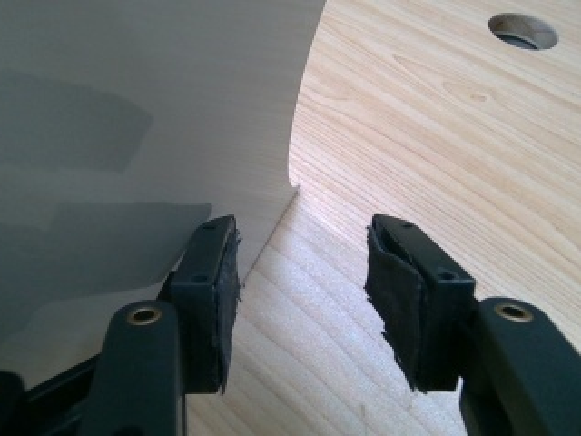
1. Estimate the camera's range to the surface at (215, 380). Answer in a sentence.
In camera coordinates, the surface at (215, 380) has a depth of 78 millimetres.
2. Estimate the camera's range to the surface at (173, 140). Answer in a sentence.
In camera coordinates, the surface at (173, 140) has a depth of 89 millimetres.
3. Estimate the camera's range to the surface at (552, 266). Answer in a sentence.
In camera coordinates, the surface at (552, 266) has a depth of 186 millimetres.
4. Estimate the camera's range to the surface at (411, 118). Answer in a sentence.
In camera coordinates, the surface at (411, 118) has a depth of 236 millimetres.
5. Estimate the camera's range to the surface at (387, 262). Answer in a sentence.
In camera coordinates, the surface at (387, 262) has a depth of 90 millimetres.
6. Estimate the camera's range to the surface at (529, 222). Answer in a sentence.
In camera coordinates, the surface at (529, 222) has a depth of 199 millimetres.
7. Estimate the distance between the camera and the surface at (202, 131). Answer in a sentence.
From the viewpoint of this photo, the surface at (202, 131) is 94 millimetres away.
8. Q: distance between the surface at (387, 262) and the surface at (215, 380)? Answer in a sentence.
The direct distance between the surface at (387, 262) and the surface at (215, 380) works out to 45 millimetres.
